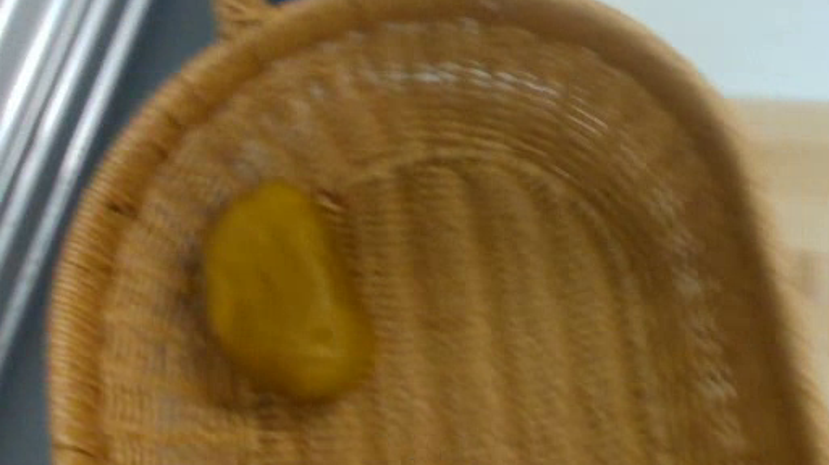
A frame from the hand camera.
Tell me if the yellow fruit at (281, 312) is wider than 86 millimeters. Nope.
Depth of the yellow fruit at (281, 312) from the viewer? 36.8 centimeters.
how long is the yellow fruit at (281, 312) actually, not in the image 8.5 centimeters.
